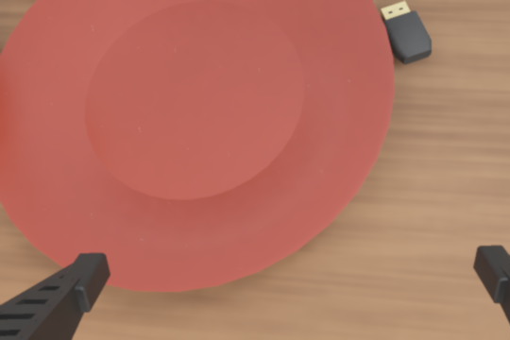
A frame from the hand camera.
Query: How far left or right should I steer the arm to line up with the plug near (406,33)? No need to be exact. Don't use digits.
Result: right by sixty-one millimetres
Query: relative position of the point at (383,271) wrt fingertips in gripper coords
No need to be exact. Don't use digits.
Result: right by forty-two millimetres, down by fifty millimetres, forward by fifty-six millimetres
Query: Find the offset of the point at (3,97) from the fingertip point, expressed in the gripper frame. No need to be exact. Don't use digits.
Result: left by one hundred fifty millimetres, up by fifteen millimetres, forward by one hundred twenty-three millimetres
